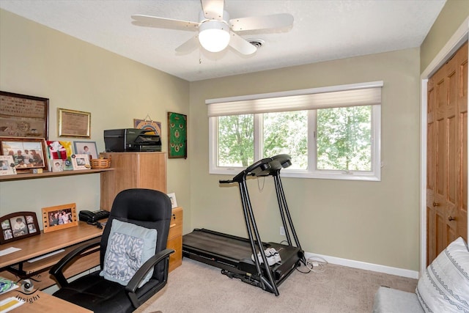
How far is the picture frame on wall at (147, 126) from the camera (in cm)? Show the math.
Endpoints: (133, 120), (161, 129)
Real size ≈ 38.4 cm
Size in pixels = √((161 - 133)² + (129 - 120)²) = 29 px
Focal length ≈ 270 px
Depth = focal length · real size / size in pixels = 270 · 38.4 / 29 = 357.5 cm
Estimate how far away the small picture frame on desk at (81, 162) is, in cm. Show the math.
Endpoints: (71, 161), (90, 161)
Real size ≈ 17.8 cm
Size in pixels = 90 - 71 = 19 px
Depth = focal length · real size / size in pixels = 270 · 17.8 / 19 = 252.9 cm
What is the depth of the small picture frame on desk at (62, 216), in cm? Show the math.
Endpoints: (42, 220), (77, 215)
Real size ≈ 32.3 cm
Size in pixels = √((77 - 42)² + (220 - 215)²) = 35 px
Depth = focal length · real size / size in pixels = 270 · 32.3 / 35 = 249.2 cm
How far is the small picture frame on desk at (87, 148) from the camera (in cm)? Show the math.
Endpoints: (74, 150), (97, 150)
Real size ≈ 24.2 cm
Size in pixels = 97 - 74 = 23 px
Depth = focal length · real size / size in pixels = 270 · 24.2 / 23 = 284.1 cm
